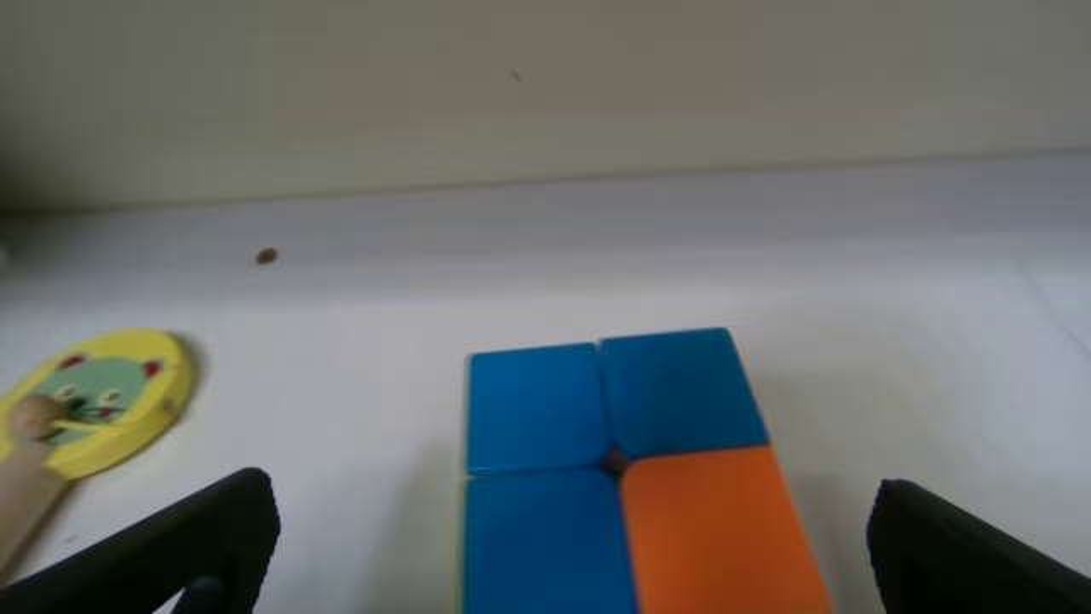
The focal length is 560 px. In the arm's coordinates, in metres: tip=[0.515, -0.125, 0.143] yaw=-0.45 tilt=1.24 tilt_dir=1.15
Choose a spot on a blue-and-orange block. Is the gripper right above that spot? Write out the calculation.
Blue-and-orange block: pixel (623, 469)
Going straight down, the gripper lands at: (544, 510)
Gap right in the picture ≈ 0.014 m
Gap up in the picture ≈ 0.003 m
Picture right, in the arm's axes = (cos(yaw), sin(yaw)) = (cos(-0.45), sin(-0.45)) = (0.900, -0.435)
Picture up, in the arm's axes = (-sin(yaw), cos(yaw)) = (0.435, 0.900)
Move = gap right × picture right + gap up × picture up = 0.014 × (0.900, -0.435) + 0.003 × (0.435, 0.900) = (0.014, -0.003) m
Target = tip + move = (0.515, -0.125) + (0.014, -0.003) = (0.529, -0.128) m
Distance to move = √(0.014² + (-0.003)²) = 0.014 m
Lined up (within 0.02 m)? 0.014 < 0.02, so yes
